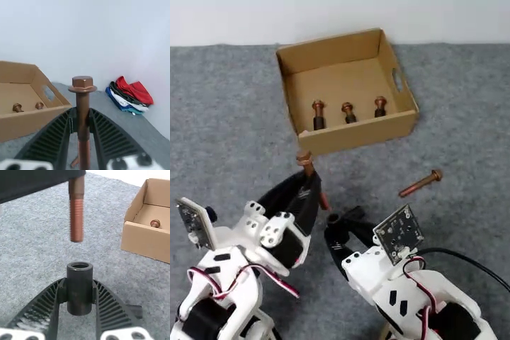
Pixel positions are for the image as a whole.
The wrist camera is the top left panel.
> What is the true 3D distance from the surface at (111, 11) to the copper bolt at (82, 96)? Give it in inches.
roughly 19.9 inches
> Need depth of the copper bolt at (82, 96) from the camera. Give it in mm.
I'd say 121 millimeters.
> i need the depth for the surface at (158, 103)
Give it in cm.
Roughly 70.4 centimeters from the viewpoint.
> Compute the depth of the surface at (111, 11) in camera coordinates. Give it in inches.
I'd estimate 21.4 inches.
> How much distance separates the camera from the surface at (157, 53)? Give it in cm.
It's 72.7 centimeters away.
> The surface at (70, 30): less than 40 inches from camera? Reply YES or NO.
YES
